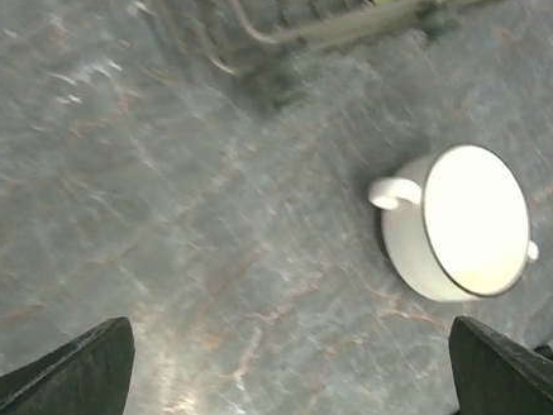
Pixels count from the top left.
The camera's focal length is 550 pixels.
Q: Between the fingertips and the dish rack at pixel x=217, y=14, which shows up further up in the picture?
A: The dish rack at pixel x=217, y=14 is further up in the picture.
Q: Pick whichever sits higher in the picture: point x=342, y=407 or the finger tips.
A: The finger tips are higher in the picture.
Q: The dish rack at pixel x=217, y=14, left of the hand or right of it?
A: For the dish rack, it's left.
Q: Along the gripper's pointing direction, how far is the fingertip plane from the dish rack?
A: Roughly 10.1 inches ahead of the tips.
